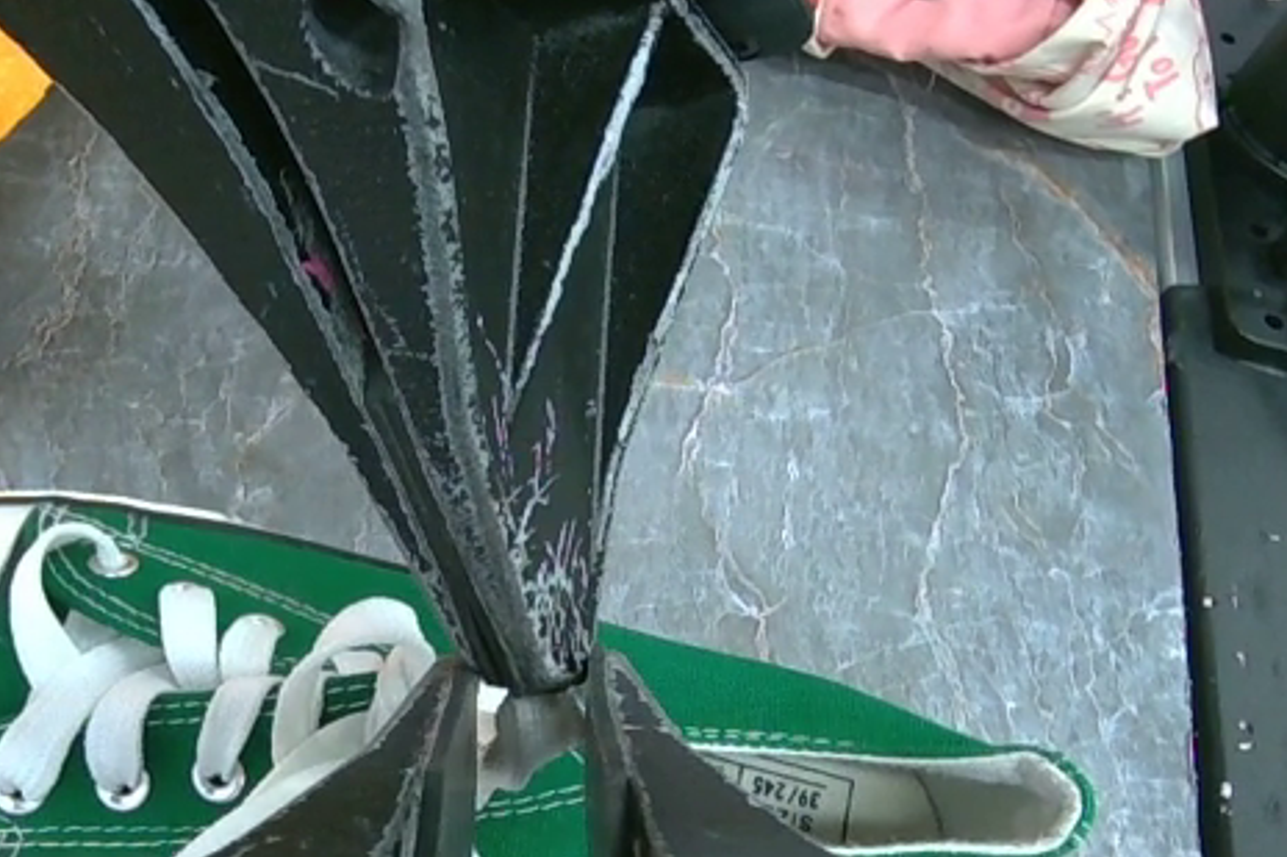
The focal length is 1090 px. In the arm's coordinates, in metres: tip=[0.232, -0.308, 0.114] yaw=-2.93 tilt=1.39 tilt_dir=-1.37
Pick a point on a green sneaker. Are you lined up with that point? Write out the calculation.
Green sneaker: pixel (805, 736)
Where the gripper would land if lowered vertically: (530, 680)
Gap right in the image ~ 0.056 m
Gap up in the image ~ 0.013 m (measured parallel to the ground, though from here the point appears below the landing spot)
Image right, in the arm's axes = (cos(yaw), sin(yaw)) = (cos(-2.93), sin(-2.93)) = (-0.978, -0.210)
Image up, in the arm's axes = (-sin(yaw), cos(yaw)) = (0.210, -0.978)
Move = gap right * image right + gap up * image up = 0.056 * (-0.978, -0.210) + 0.013 * (0.210, -0.978) = (-0.052, -0.024) m
New position = tip + move = (0.232, -0.308) + (-0.052, -0.024) = (0.180, -0.332) m
Length of the move = sqrt((-0.052)**2 + (-0.024)**2) = 0.057 m
Lined up (within 0.02 m)? 0.057 >= 0.02, so no
